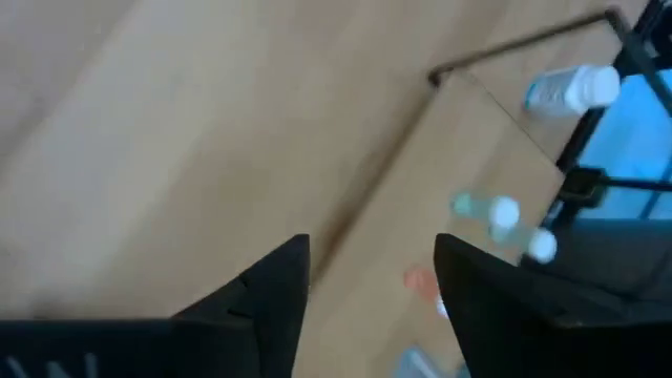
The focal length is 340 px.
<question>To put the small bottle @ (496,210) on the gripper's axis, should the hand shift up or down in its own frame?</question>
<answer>down</answer>
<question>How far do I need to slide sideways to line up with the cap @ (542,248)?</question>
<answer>right: 17.7 centimeters</answer>
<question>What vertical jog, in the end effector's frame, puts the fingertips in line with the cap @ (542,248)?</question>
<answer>down: 10.0 centimeters</answer>
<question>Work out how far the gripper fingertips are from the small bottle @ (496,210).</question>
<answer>about 21.6 centimeters</answer>
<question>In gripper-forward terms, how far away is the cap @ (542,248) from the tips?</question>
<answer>about 18.0 centimeters</answer>
